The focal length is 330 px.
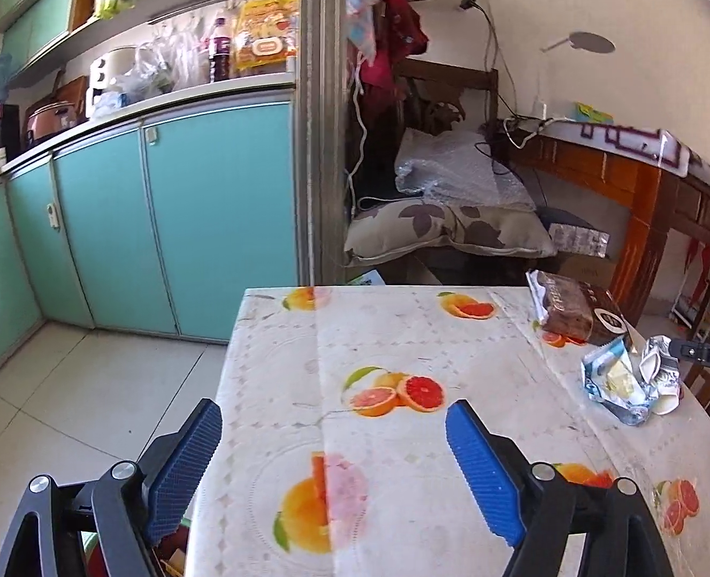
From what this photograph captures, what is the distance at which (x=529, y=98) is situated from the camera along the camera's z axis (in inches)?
38.37

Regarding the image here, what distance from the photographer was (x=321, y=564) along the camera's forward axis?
0.127 metres

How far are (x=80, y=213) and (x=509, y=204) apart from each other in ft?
3.998

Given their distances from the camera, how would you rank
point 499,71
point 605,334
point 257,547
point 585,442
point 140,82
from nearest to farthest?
point 257,547 → point 585,442 → point 605,334 → point 140,82 → point 499,71

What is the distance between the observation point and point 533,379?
0.267 metres

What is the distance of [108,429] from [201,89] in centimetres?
88.4

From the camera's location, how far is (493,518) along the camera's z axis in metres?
0.064

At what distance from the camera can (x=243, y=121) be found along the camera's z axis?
65.1cm

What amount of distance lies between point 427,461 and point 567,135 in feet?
2.356

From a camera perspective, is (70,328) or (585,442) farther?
(70,328)

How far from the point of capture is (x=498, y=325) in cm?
34.3

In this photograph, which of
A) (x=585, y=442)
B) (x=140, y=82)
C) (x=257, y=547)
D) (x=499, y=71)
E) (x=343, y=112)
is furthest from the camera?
(x=499, y=71)

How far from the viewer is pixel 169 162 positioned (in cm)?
69.7

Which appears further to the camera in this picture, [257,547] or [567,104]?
[567,104]

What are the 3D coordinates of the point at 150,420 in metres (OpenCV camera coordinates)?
(-0.533, 0.336, 0.688)

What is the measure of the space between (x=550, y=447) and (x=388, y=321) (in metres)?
0.200

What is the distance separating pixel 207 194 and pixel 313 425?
0.704m

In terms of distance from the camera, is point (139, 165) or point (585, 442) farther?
point (139, 165)

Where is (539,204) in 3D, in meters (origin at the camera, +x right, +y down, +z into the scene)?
(0.760, -0.359, 1.180)

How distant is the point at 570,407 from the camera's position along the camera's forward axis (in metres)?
0.234

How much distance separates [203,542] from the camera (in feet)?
0.418

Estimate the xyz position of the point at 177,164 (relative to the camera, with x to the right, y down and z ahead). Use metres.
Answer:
(-0.437, -0.324, 0.699)

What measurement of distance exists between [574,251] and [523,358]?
89.2 cm
